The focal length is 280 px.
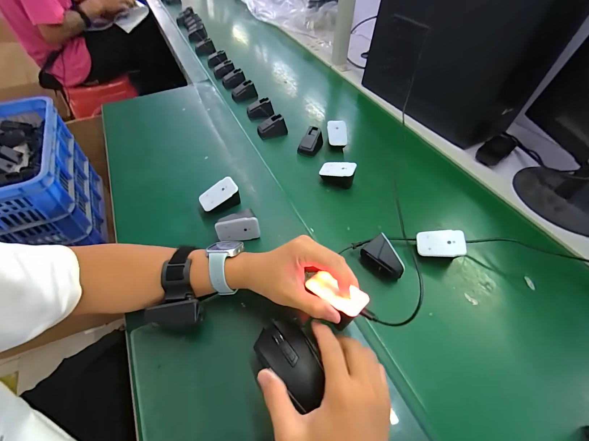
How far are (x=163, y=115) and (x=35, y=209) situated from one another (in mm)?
364

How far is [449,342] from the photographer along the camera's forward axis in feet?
1.26

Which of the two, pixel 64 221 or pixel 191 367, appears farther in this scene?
pixel 64 221

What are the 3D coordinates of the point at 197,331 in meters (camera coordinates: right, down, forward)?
(-0.136, 0.156, 0.393)

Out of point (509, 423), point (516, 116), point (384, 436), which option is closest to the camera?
point (384, 436)

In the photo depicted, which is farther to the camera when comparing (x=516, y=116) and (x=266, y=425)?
(x=516, y=116)

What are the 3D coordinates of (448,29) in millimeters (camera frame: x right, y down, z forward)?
(334, -414, 607)

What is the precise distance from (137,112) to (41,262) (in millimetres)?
537

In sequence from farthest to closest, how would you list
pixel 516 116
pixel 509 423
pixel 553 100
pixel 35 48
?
1. pixel 35 48
2. pixel 516 116
3. pixel 553 100
4. pixel 509 423

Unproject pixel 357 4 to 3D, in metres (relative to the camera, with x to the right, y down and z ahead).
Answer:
(0.247, -0.854, 1.105)

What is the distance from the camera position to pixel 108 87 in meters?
1.38

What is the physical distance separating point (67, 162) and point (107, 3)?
84.3cm

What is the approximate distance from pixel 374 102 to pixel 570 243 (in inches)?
20.14

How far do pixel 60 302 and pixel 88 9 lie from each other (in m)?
1.41

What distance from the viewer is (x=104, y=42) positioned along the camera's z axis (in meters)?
1.27

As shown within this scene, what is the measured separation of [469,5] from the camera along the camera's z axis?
21.99 inches

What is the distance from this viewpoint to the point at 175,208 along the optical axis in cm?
53.0

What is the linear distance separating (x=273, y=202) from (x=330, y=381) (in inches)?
14.32

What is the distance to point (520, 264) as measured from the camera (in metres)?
0.46

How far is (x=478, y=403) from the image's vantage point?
0.35 m

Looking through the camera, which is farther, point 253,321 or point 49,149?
point 49,149

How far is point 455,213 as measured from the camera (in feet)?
1.79

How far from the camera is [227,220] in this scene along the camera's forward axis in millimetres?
444
